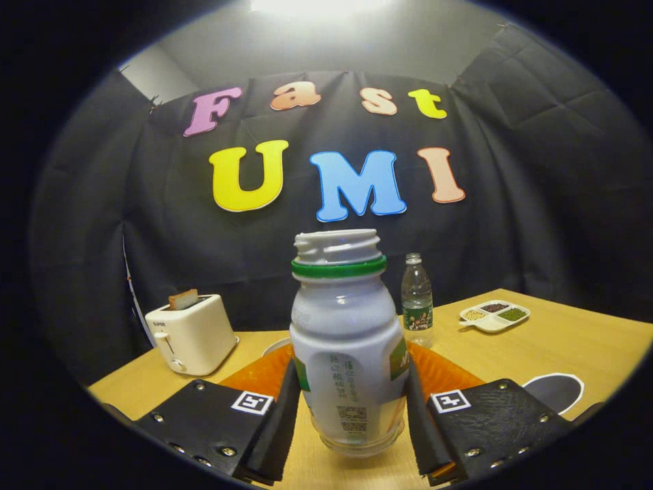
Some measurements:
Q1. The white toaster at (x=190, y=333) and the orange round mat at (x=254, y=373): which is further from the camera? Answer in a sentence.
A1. Checking the white toaster at (x=190, y=333) against the orange round mat at (x=254, y=373), the farther from the camera turns out to be the white toaster.

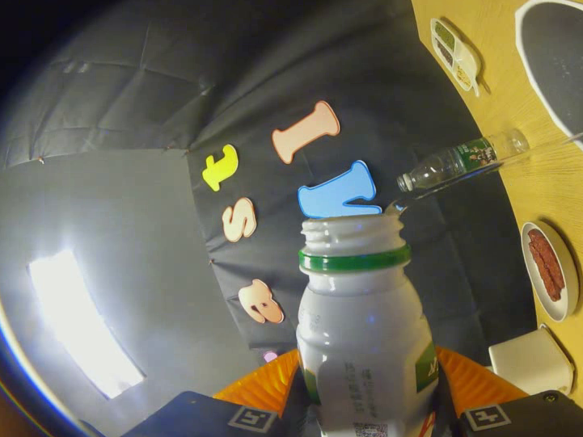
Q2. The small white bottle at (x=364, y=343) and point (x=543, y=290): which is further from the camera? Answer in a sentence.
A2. Checking the small white bottle at (x=364, y=343) against point (x=543, y=290), the farther from the camera turns out to be point (x=543, y=290).

